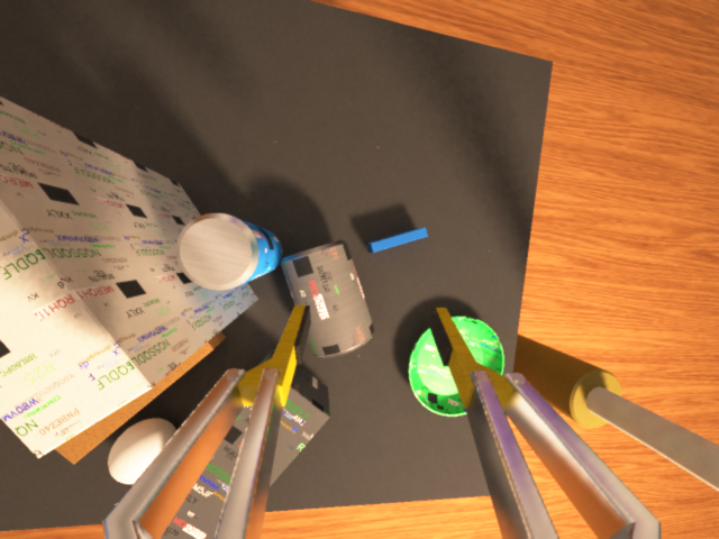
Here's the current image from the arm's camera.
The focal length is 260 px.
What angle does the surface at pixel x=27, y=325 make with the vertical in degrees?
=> 90
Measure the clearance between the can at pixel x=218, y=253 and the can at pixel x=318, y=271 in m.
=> 0.004
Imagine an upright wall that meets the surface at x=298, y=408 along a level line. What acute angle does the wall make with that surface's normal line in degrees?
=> 0
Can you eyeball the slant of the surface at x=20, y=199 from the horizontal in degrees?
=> 90
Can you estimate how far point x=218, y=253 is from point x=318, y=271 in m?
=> 0.091
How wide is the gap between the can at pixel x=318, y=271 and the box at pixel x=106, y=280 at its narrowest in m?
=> 0.043
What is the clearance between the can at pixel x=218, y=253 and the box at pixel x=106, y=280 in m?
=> 0.005
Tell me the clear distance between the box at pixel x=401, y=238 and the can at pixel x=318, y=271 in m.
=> 0.027
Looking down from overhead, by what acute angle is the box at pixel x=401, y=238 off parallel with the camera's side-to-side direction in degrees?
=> 16
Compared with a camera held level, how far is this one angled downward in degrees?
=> 80
